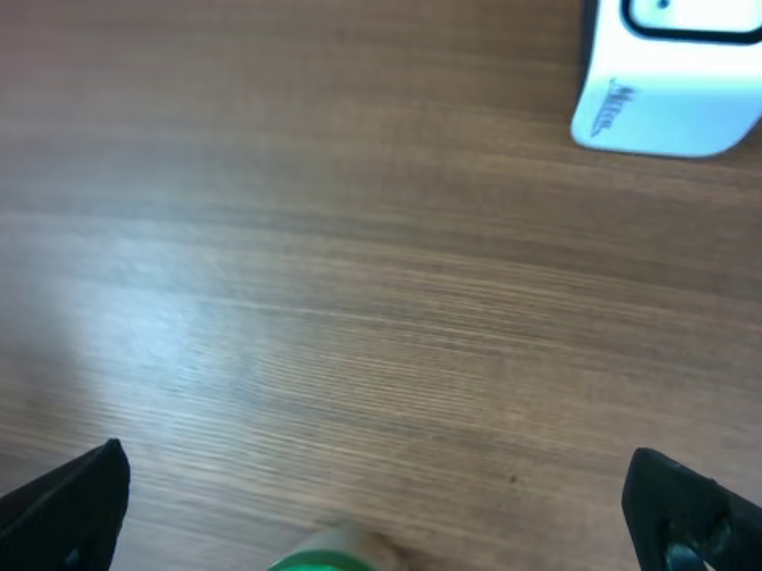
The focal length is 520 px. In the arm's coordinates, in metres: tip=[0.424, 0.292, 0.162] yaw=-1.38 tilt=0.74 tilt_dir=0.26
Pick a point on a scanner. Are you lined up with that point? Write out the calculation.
Scanner: pixel (683, 72)
Where the gripper would land, going straight down: (398, 459)
Gap right in the image ≈ 0.140 m
Gap up in the image ≈ 0.180 m
Image right, in the arm's axes = (cos(yaw), sin(yaw)) = (cos(-1.38), sin(-1.38)) = (0.190, -0.982)
Image up, in the arm's axes = (-sin(yaw), cos(yaw)) = (0.982, 0.190)
Move = gap right × image right + gap up × image up = 0.140 × (0.190, -0.982) + 0.180 × (0.982, 0.190) = (0.203, -0.103) m
Goal = tip + move = (0.424, 0.292) + (0.203, -0.103) = (0.627, 0.189) m
Length of the move = √(0.203² + (-0.103)²) = 0.228 m
Lined up (within 0.02 m)? 0.228 ≥ 0.02, so no
